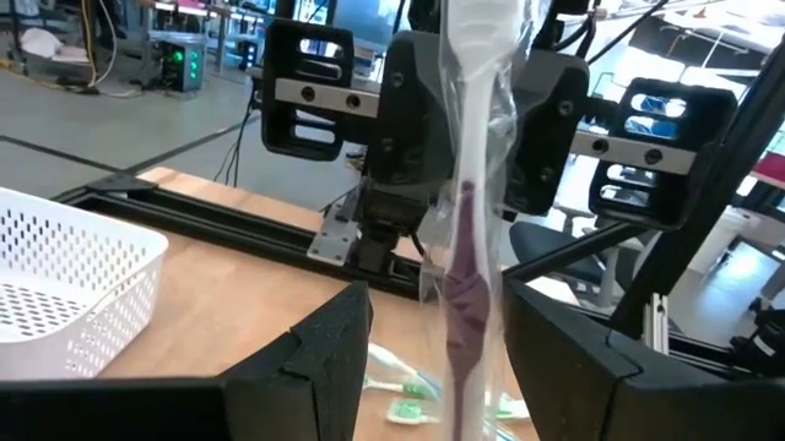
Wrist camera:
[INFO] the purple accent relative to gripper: Right 0.6 centimetres, up 1.1 centimetres, back 1.8 centimetres
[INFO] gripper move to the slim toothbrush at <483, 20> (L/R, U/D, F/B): Right 0.7 centimetres, up 6.7 centimetres, back 1.0 centimetres
